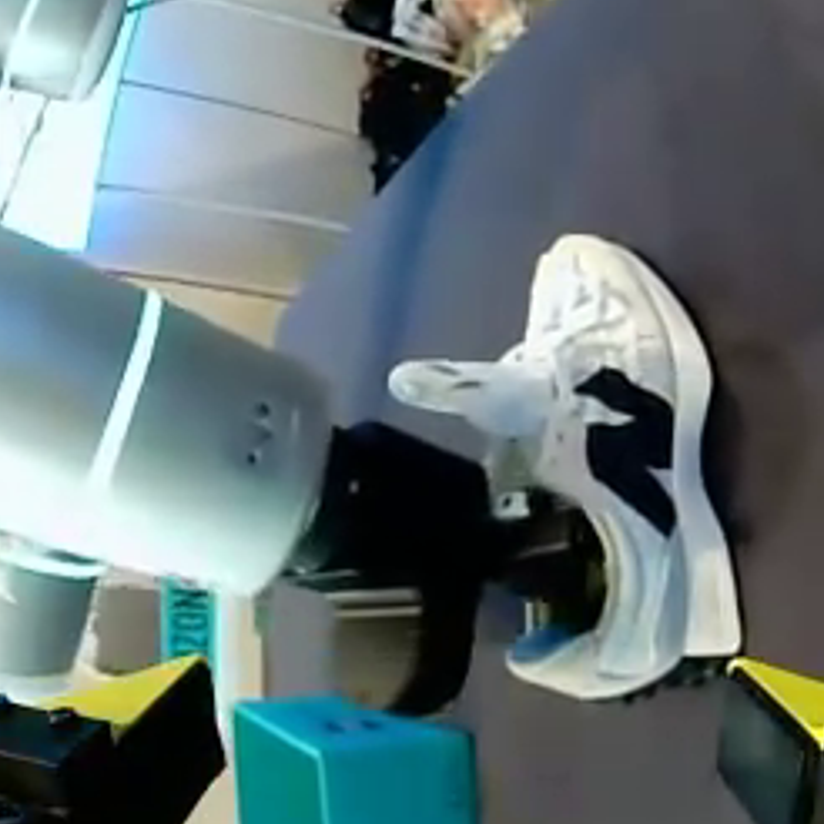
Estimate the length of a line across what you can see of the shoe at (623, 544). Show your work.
True span ≈ 20.2 cm
Edges: (529, 326), (675, 664)
Span in pixels = √((675 − 529)² + (664 − 326)²) = 368 px
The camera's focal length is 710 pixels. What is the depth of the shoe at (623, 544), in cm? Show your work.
Distance from the camera = focal length × true span ÷ span in pixels = 710 × 20.2 ÷ 368 = 39.0 cm
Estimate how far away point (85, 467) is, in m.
0.196
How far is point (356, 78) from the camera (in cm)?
280.3
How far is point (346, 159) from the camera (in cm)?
273.9
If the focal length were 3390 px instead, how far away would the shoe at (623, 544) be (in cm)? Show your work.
Distance from the camera = focal length × true span ÷ span in pixels = 3390 × 20.2 ÷ 368 = 186.1 cm
